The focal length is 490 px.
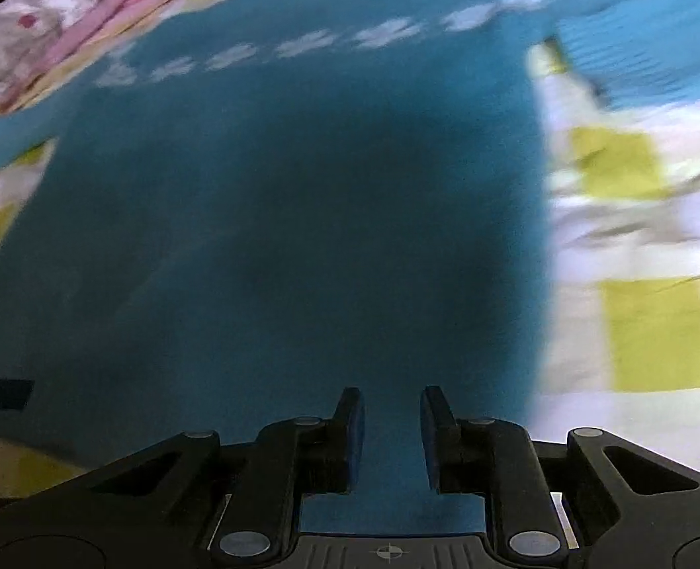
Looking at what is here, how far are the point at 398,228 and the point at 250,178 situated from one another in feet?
0.355

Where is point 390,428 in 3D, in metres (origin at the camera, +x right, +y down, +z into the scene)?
(0.015, 0.057, 0.190)

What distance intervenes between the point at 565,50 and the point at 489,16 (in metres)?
0.070

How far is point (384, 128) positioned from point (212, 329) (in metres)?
0.153

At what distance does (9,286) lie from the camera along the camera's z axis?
1.041 ft

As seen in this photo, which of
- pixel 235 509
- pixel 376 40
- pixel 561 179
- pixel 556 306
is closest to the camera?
pixel 235 509

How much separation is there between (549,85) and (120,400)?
0.321 m

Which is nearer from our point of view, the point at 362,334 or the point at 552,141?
the point at 362,334

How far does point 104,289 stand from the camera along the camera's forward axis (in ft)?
0.912

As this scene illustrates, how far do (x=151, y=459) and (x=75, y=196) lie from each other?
34.5cm

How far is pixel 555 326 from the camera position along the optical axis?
0.203 m

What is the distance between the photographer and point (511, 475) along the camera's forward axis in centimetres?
7.2

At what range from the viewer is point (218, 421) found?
0.214m

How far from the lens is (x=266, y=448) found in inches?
3.31

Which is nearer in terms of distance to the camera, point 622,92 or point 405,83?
point 622,92

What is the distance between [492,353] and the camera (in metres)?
0.193

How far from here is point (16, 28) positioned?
618 mm

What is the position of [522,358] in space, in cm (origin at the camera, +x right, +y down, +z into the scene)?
(7.1, 3.1, 19.3)

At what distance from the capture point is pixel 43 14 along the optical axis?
0.672 metres

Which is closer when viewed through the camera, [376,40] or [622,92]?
[622,92]

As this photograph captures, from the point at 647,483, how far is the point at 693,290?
0.168m

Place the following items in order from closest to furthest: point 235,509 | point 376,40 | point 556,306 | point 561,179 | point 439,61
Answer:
point 235,509 → point 556,306 → point 561,179 → point 439,61 → point 376,40

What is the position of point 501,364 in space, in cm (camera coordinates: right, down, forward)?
(6.1, 3.3, 19.1)
